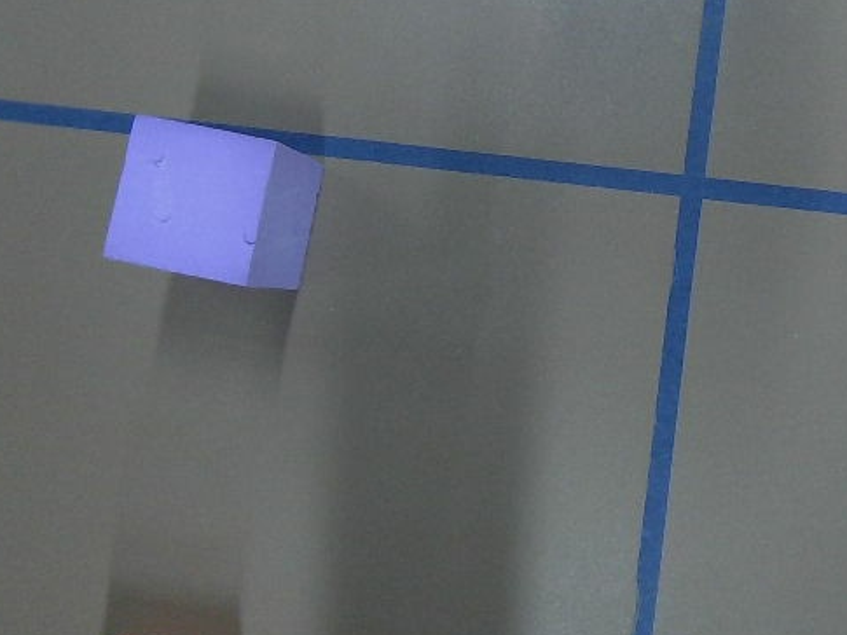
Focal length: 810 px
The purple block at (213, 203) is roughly 8 centimeters across.
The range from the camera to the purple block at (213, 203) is 33 centimeters.
